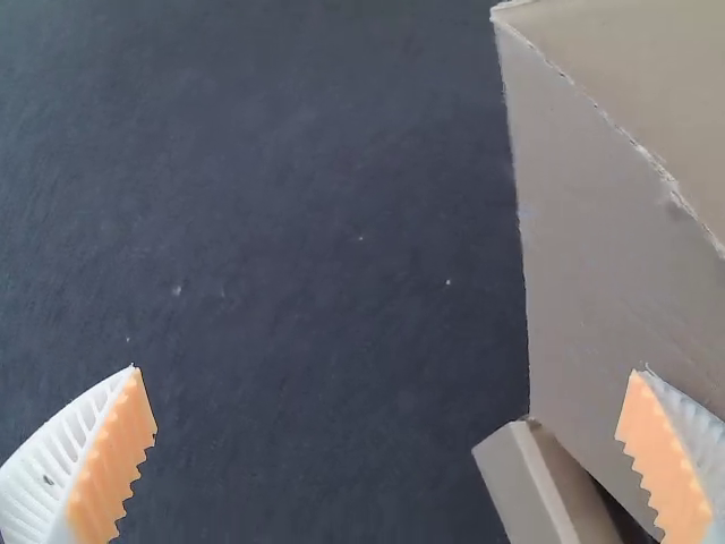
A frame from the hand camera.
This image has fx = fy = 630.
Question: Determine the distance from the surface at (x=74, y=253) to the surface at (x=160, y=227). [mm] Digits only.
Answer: 54

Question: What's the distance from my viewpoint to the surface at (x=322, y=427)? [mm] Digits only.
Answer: 276

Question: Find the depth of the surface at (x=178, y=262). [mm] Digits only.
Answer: 303

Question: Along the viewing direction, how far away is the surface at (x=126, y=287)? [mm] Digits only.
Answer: 296

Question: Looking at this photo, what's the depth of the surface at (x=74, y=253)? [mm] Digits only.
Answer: 302

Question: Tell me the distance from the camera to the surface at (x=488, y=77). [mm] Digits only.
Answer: 355

